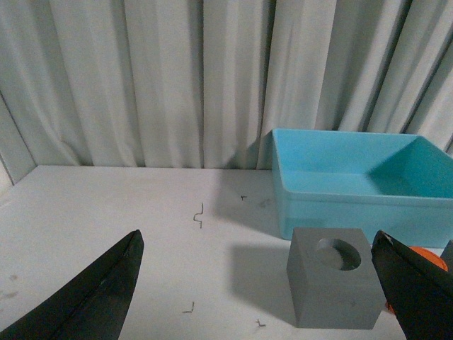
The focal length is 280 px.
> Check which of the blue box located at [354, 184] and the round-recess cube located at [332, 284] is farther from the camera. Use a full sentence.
Given the blue box located at [354, 184] and the round-recess cube located at [332, 284], the farther one from the lens is the blue box.
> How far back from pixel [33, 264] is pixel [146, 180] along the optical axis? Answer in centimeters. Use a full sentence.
How much farther pixel [146, 180] is than pixel [33, 264] from the camera: 19.6 cm.
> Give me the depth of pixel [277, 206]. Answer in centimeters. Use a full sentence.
From the viewpoint of this photo, pixel [277, 206] is 48.3 cm away.
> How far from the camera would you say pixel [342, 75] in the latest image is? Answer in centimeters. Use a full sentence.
From where the picture was taken, pixel [342, 75] in the latest image is about 55.4 cm away.
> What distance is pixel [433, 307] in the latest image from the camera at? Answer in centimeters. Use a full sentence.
The distance from the camera to pixel [433, 307] in the latest image is 7.4 cm.
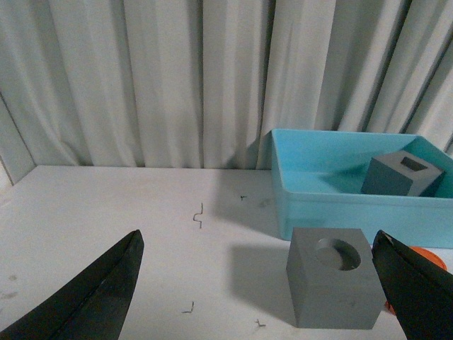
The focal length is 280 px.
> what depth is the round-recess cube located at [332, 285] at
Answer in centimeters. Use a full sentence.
From where the picture was taken, the round-recess cube located at [332, 285] is about 29.6 cm away.
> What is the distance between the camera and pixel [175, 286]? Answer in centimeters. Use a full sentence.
Pixel [175, 286] lies at roughly 39.1 cm from the camera.
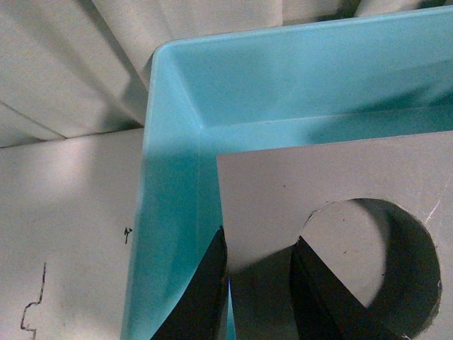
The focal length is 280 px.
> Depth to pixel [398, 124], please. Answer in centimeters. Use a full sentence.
Pixel [398, 124] has a depth from the camera of 26.7 cm.
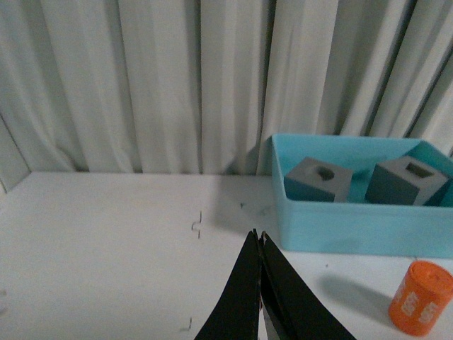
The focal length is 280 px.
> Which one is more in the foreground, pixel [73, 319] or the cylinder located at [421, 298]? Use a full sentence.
Weighing pixel [73, 319] against the cylinder located at [421, 298] for camera distance, the nearer is the cylinder located at [421, 298].
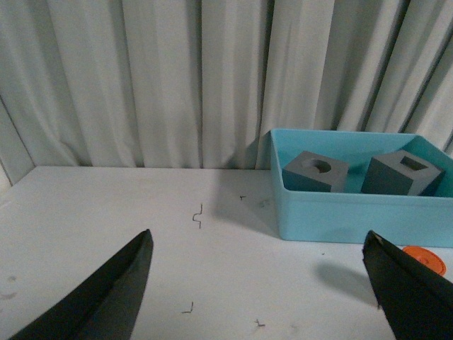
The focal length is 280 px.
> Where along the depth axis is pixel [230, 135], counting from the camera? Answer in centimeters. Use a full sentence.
The z-distance from the camera to pixel [230, 135] is 60.8 cm.
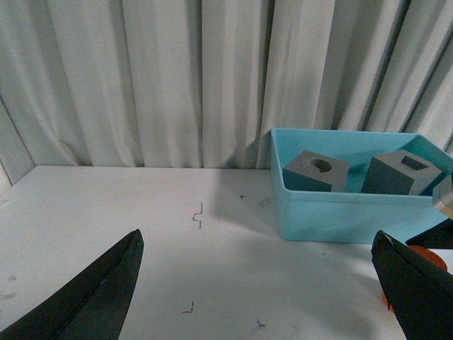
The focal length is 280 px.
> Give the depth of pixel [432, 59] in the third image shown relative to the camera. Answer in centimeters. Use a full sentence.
Seen from the camera, pixel [432, 59] in the third image shown lies at a depth of 21.6 cm.
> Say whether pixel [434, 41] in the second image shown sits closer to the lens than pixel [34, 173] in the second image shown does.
yes
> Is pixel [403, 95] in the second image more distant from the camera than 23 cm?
yes
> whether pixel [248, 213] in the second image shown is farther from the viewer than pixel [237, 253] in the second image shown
yes
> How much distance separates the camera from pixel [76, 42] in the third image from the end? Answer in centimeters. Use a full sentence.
The range from the camera to pixel [76, 42] in the third image from the end is 47.3 cm.
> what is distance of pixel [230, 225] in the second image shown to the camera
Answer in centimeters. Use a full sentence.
The estimated depth of pixel [230, 225] in the second image shown from the camera is 50.0 cm.
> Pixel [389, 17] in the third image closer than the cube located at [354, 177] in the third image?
no
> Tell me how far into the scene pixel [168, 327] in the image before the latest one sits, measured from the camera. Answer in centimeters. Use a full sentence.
The distance from the camera to pixel [168, 327] in the image before the latest one comes out to 34.2 cm.
